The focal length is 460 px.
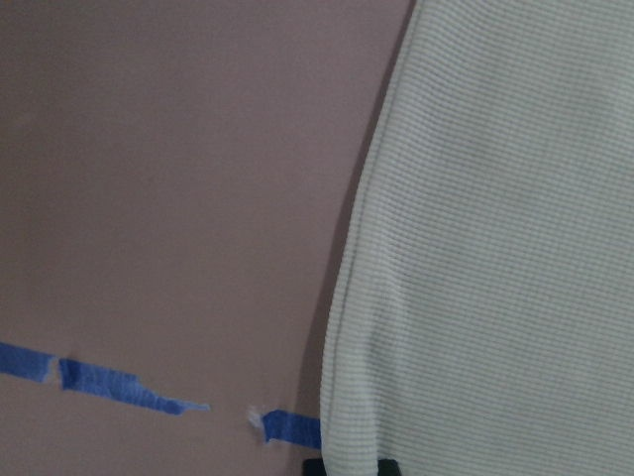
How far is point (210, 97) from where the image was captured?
0.484 feet

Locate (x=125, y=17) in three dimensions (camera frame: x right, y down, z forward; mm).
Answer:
(-61, -71, 146)

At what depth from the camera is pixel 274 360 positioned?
152 mm

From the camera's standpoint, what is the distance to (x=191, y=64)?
14.7 centimetres

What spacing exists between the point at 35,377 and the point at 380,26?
6.32 inches

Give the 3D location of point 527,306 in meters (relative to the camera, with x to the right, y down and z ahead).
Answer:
(0.070, 0.022, 0.153)

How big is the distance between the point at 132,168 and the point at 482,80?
0.382ft

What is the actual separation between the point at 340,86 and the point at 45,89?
0.094m

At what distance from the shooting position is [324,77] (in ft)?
0.484

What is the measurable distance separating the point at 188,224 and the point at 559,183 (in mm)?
121

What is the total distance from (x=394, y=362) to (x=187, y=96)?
10.9 centimetres

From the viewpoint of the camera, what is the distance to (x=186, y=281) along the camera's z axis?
0.494 feet

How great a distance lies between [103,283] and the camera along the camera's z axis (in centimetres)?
15.0

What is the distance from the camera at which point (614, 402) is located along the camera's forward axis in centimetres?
15.4

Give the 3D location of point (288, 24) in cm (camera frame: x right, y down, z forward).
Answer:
(-0.9, -6.9, 14.7)

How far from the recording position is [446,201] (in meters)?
0.151

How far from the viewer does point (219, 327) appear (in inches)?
5.96

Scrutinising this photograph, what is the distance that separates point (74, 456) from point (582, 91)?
0.206m
